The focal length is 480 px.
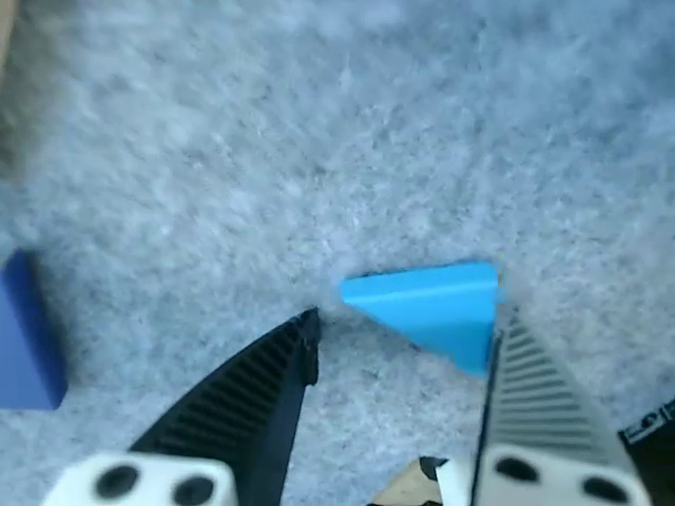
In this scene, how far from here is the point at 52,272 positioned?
0.352 feet

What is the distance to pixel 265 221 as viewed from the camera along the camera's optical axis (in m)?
0.101

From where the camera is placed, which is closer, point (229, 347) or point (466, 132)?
point (466, 132)

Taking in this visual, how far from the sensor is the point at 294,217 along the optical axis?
101mm

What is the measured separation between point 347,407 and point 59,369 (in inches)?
3.04

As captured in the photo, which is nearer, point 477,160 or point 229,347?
point 477,160

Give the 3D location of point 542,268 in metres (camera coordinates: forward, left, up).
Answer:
(0.111, -0.048, -0.003)

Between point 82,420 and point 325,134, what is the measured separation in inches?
4.37

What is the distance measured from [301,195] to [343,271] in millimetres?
22

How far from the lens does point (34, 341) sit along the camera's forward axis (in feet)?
0.358

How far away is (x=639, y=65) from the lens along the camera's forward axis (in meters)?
0.084

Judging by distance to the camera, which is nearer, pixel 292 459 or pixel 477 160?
pixel 477 160

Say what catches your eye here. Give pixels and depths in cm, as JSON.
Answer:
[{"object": "blue triangle", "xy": [430, 306], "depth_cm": 10.9}]

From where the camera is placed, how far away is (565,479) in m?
0.075

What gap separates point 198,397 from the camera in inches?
3.66

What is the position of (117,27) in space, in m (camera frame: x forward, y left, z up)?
(0.079, 0.036, 0.038)

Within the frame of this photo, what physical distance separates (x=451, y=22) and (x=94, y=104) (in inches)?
2.54

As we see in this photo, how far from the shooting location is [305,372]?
117 mm
